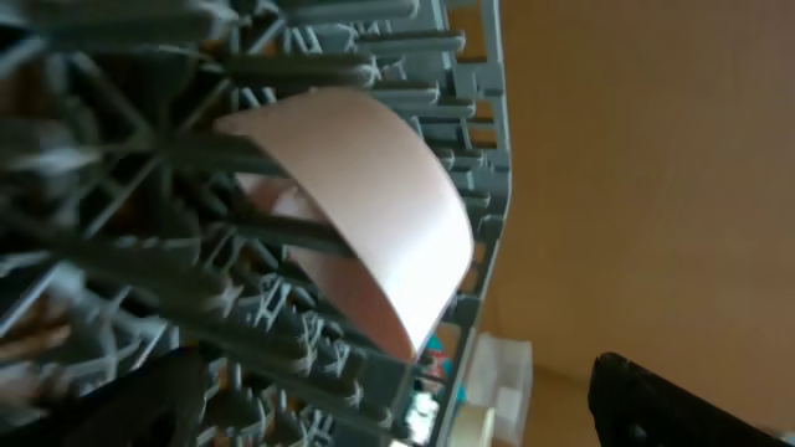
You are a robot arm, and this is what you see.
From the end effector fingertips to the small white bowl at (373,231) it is 5 centimeters.
